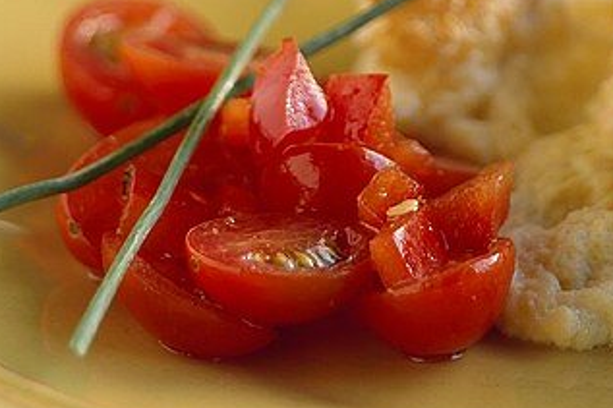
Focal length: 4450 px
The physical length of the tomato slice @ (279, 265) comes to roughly 0.026 m.
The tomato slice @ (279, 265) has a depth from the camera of 0.608 m.
